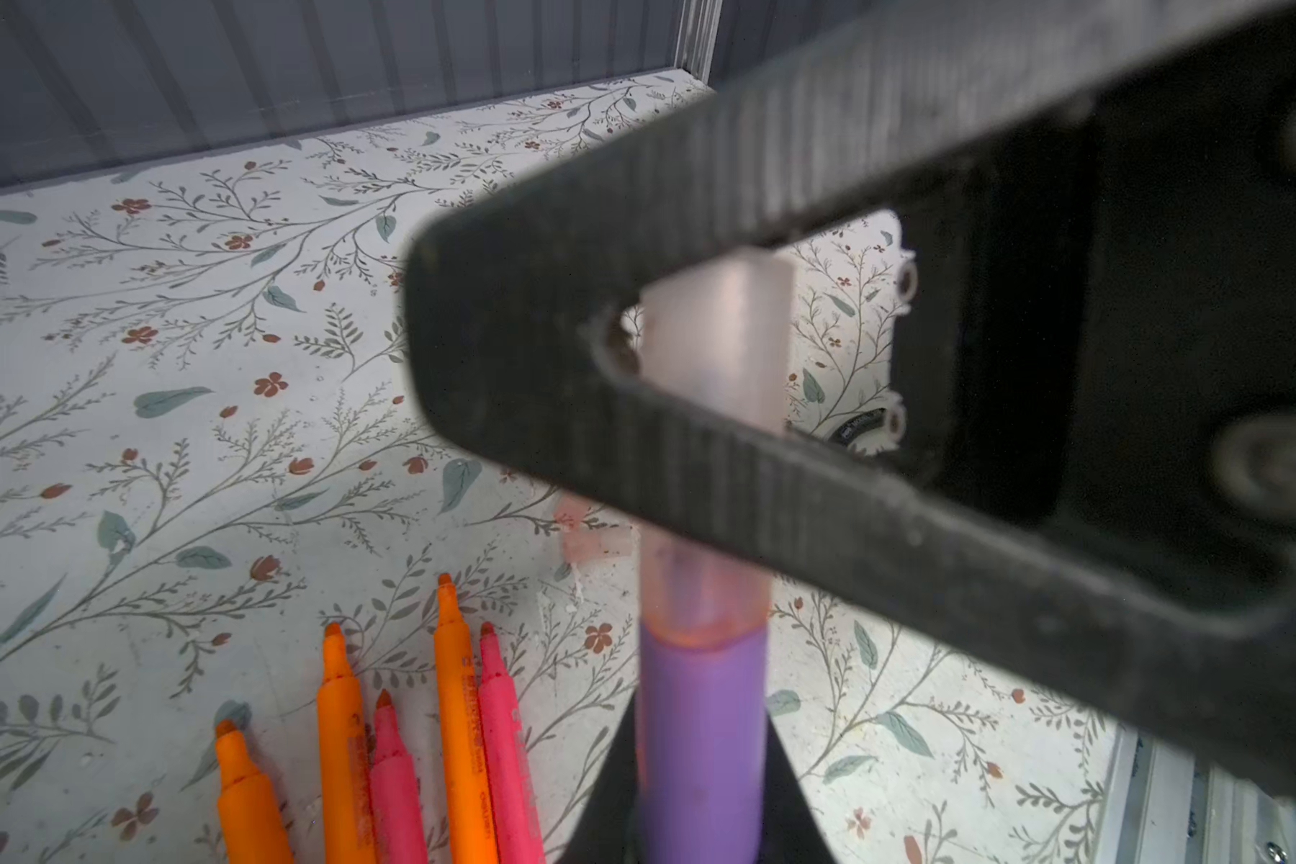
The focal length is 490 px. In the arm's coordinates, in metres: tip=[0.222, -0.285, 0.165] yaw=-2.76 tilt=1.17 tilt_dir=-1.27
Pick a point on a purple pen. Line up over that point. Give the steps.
Purple pen: at (703, 734)
Spot straight below the gripper: (624, 787)
Gap right in the picture ≈ -0.008 m (measured in the arm's xy plane; from this camera angle, the point appears right of the landing spot)
Gap up in the picture ≈ -0.013 m (measured in the arm's xy plane; from this camera angle, the point appears above the landing spot)
Picture right, in the arm's axes = (cos(yaw), sin(yaw)) = (cos(-2.76), sin(-2.76)) = (-0.928, -0.372)
Picture up, in the arm's axes = (-sin(yaw), cos(yaw)) = (0.372, -0.928)
Move = gap right × picture right + gap up × picture up = -0.008 × (-0.928, -0.372) + (-0.013) × (0.372, -0.928) = (0.003, 0.015) m
New position = tip + move = (0.222, -0.285) + (0.003, 0.015) = (0.225, -0.270) m
Length of the move = √(0.003² + 0.015²) = 0.015 m
Already lined up (within 0.02 m)? 0.015 < 0.02, so yes
